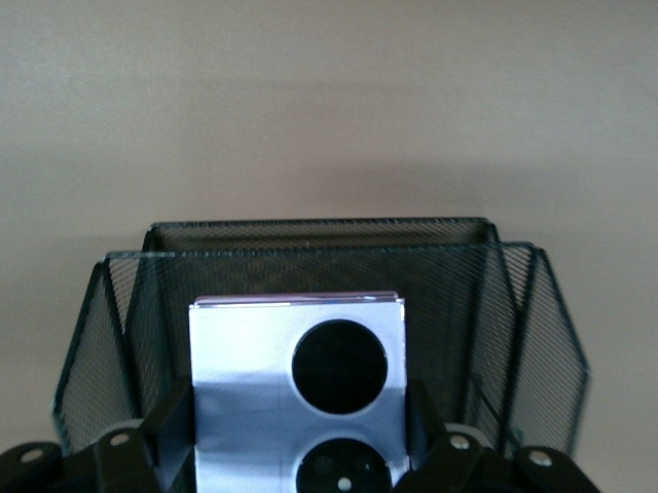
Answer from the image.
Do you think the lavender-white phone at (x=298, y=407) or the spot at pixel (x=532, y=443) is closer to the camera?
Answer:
lavender-white phone at (x=298, y=407)
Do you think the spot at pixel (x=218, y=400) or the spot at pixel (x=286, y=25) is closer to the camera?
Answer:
spot at pixel (x=218, y=400)
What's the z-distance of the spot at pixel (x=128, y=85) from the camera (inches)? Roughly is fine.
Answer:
10
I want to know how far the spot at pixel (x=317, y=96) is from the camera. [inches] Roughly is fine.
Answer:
10
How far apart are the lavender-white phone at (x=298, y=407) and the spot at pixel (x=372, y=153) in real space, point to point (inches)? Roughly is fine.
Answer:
7
